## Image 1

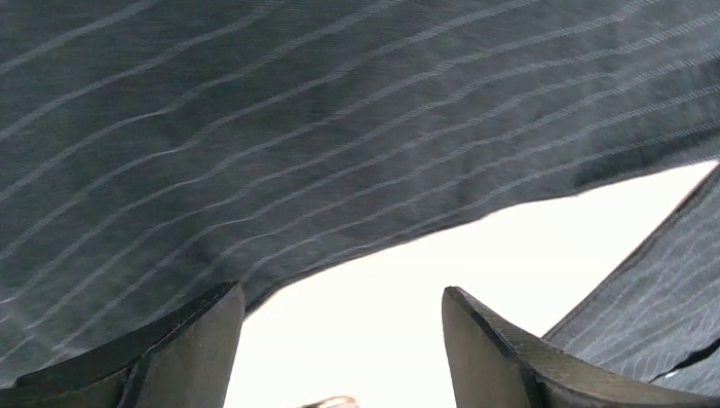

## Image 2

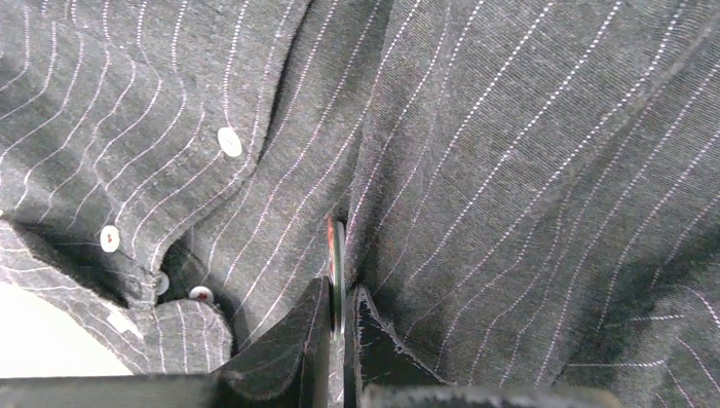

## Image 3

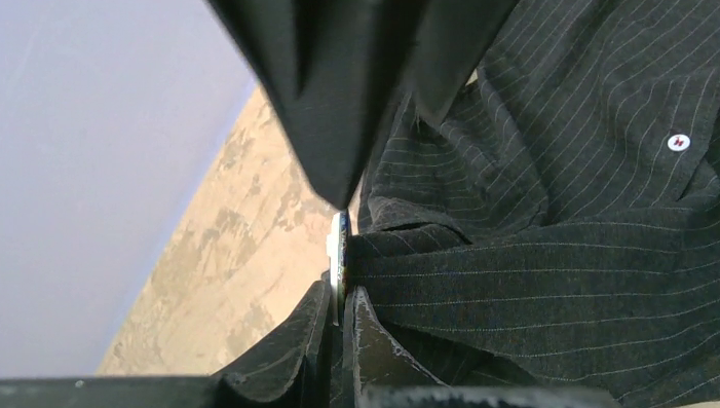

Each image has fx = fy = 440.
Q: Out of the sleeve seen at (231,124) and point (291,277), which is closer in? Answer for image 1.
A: The sleeve seen at (231,124).
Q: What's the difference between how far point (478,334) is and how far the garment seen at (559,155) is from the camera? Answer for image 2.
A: About 37 mm further away.
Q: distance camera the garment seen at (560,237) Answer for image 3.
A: The depth is 202 mm.
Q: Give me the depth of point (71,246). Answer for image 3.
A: The camera is 587 mm from point (71,246).
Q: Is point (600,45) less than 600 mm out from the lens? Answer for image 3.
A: Yes
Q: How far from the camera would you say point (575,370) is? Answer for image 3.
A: Roughly 193 mm from the viewpoint.
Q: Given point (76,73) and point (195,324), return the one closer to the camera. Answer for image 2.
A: It looks like point (76,73) is nearer.
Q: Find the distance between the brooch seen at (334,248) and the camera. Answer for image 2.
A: Its depth is about 147 mm.
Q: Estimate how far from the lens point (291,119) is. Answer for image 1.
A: Approximately 131 mm.
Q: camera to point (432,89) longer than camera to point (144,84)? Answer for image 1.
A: Yes
